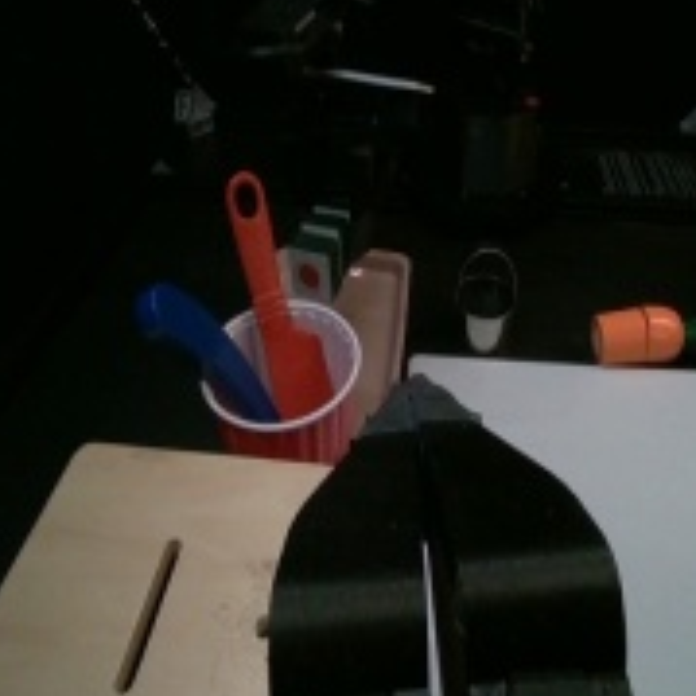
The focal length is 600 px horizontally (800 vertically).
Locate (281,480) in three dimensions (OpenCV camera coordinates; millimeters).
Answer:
(-34, 52, 320)

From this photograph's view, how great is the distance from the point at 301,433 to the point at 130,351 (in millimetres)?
312

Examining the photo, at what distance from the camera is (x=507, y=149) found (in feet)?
2.260

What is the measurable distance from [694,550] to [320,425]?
27.7 centimetres

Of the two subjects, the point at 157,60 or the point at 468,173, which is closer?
the point at 468,173

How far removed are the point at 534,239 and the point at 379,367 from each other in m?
0.254

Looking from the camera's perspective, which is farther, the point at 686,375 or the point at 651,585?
the point at 686,375

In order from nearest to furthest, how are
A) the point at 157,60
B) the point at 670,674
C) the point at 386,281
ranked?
1. the point at 670,674
2. the point at 386,281
3. the point at 157,60

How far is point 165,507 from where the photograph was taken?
1.028 ft

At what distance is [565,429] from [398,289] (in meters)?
0.216

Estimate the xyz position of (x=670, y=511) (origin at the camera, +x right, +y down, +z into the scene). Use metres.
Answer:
(0.242, 0.092, 0.433)

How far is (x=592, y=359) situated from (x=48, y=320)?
1.762 ft

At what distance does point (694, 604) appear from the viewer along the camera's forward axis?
384 millimetres

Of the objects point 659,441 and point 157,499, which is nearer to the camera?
point 157,499

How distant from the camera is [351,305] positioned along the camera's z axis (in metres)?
0.622

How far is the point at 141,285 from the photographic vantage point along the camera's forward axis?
677mm

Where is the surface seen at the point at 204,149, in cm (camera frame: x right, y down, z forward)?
(-21.1, -22.0, 89.5)

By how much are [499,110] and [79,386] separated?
0.499m

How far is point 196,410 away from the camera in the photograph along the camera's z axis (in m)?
0.545

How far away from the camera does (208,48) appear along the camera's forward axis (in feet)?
3.072

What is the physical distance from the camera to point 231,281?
0.672 meters

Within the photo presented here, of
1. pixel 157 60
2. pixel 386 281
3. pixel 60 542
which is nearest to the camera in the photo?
pixel 60 542

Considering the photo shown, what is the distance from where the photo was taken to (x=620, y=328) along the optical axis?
1.706ft
